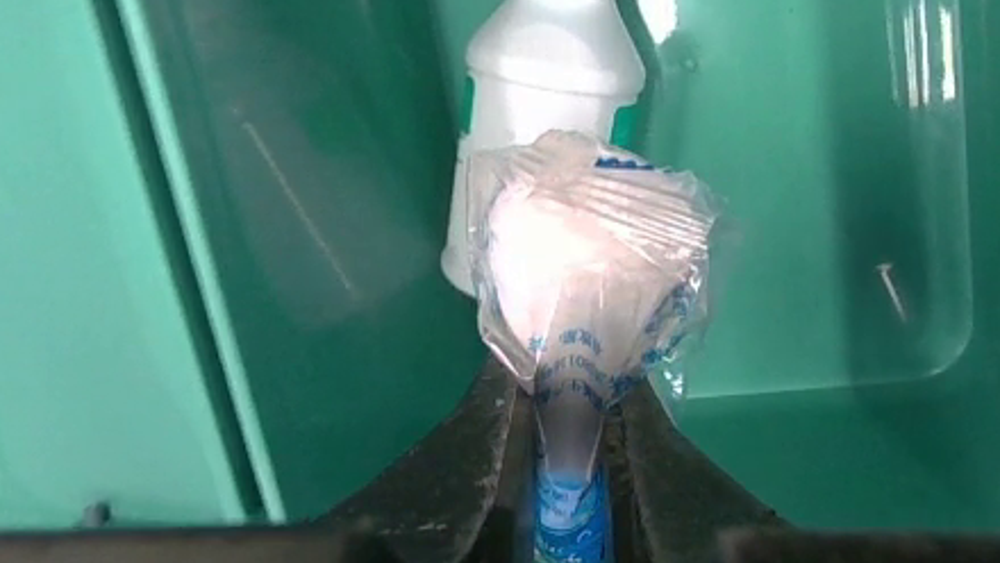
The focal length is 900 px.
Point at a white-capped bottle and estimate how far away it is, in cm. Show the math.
Location: (551, 60)
Edge pixels: (466, 90), (633, 110)
Size in the image = √((633 − 466)² + (110 − 90)²) = 168 px
Real size ≈ 4.1 cm
Depth = focal length × real size / size in the image = 900 × 4.1 / 168 = 22.0 cm
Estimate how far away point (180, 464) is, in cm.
21.9
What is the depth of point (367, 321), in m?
0.201
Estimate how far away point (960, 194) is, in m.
0.244
